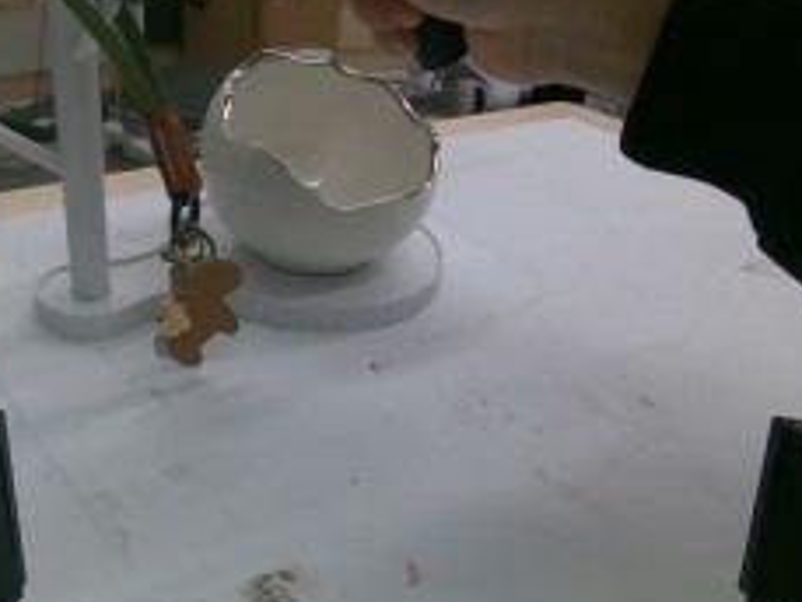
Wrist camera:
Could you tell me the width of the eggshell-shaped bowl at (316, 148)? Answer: About 12.7 cm, judging by the image.
